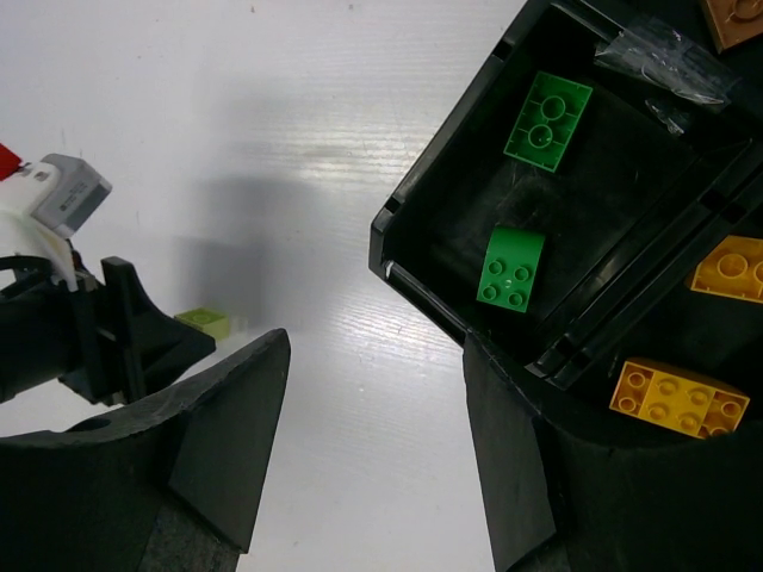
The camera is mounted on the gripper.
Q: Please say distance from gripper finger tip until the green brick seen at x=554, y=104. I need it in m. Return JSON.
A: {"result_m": 0.185}
